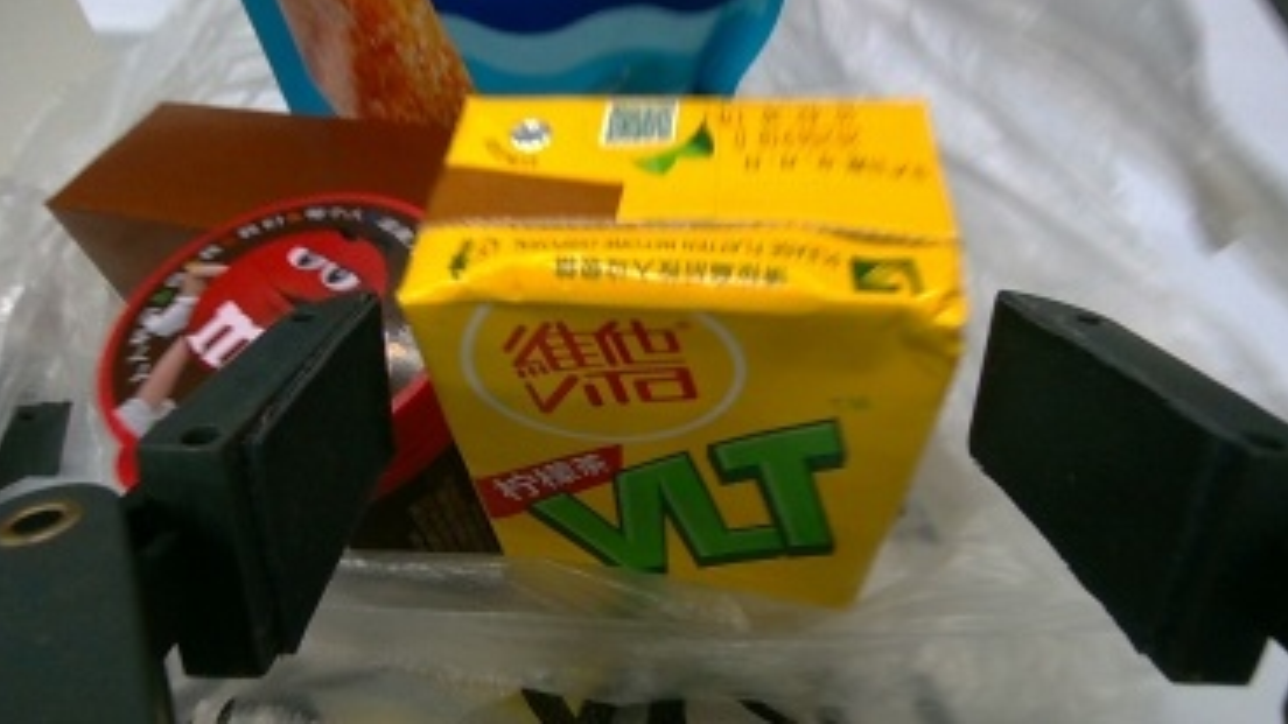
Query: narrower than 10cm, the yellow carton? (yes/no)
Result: yes
